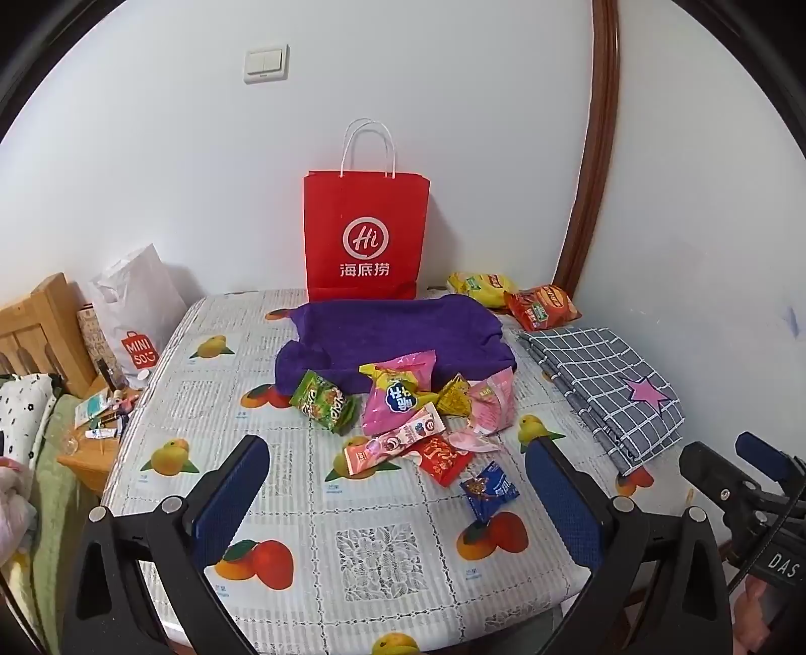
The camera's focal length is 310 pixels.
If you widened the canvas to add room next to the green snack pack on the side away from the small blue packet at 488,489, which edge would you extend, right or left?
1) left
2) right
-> 1)
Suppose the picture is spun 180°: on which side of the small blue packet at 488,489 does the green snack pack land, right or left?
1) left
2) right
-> 2)
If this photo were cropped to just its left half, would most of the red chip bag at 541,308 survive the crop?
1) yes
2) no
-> 2)
